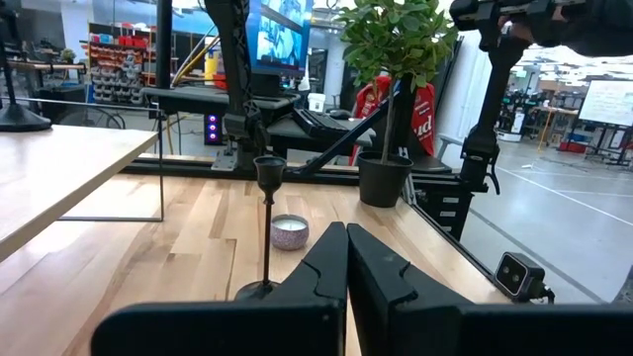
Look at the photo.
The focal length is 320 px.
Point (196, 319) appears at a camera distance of 36 mm.
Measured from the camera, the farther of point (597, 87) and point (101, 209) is point (597, 87).
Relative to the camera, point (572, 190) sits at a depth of 3780 mm.
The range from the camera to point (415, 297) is 61 mm.
